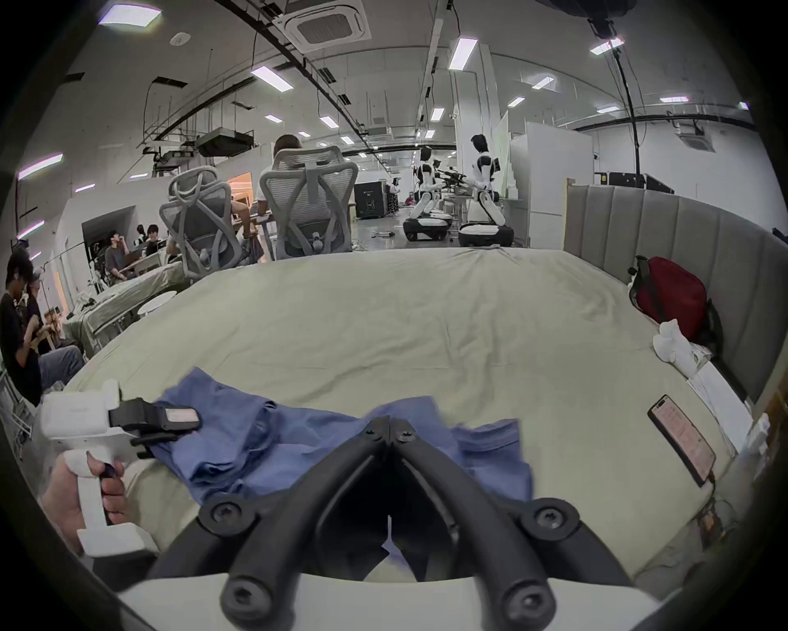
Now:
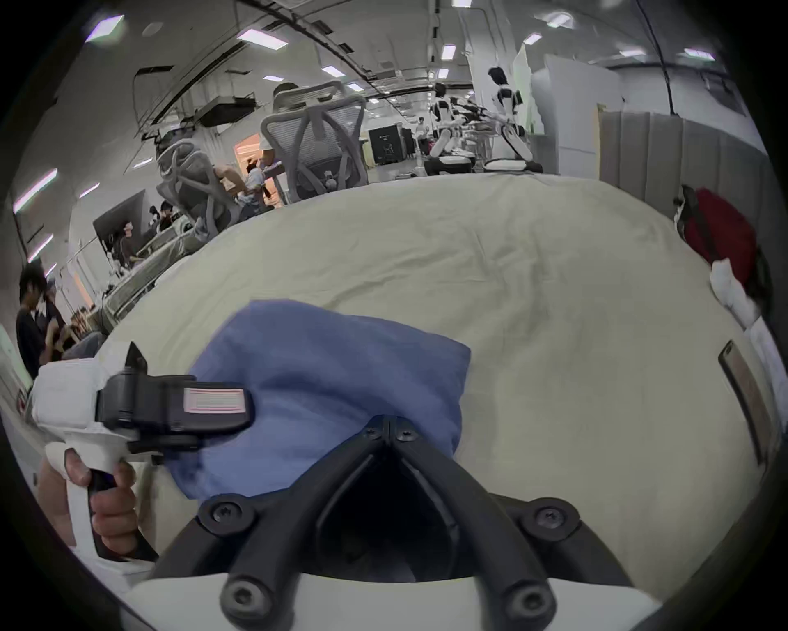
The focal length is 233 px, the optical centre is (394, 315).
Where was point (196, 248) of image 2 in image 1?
[181, 285]
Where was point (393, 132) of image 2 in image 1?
[377, 189]
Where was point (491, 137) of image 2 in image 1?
[467, 200]
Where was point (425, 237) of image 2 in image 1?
[403, 323]
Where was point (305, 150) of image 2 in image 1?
[297, 209]
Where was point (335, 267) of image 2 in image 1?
[328, 346]
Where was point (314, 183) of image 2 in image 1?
[302, 241]
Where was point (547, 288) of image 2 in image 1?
[496, 375]
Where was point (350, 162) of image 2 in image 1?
[337, 224]
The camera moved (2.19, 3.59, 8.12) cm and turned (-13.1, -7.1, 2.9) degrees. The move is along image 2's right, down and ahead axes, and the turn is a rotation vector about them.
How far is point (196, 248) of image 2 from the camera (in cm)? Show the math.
In image 1: (181, 285)
Lens distortion: too large to triangulate
Depth by eye ≈ 151.7 cm
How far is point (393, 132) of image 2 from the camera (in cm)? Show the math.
In image 1: (377, 189)
Lens distortion: too large to triangulate
Depth by eye ≈ 543.2 cm
